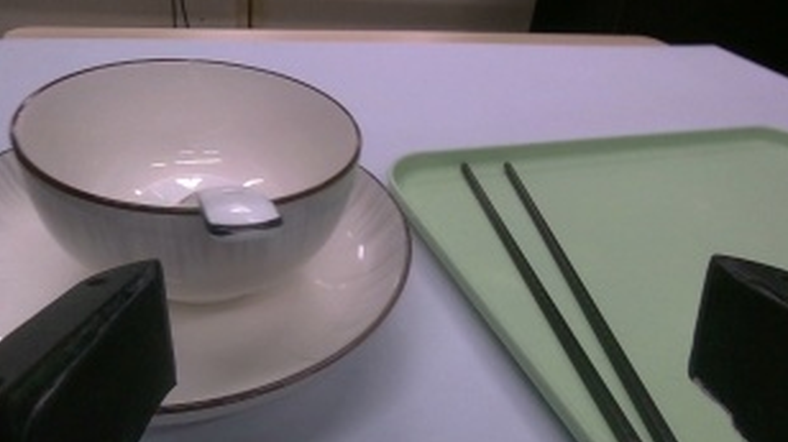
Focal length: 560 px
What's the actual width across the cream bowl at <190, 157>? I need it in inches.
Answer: 3.8
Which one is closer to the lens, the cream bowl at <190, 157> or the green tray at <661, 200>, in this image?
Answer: cream bowl
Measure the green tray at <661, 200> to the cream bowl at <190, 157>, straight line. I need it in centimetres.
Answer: 28.1
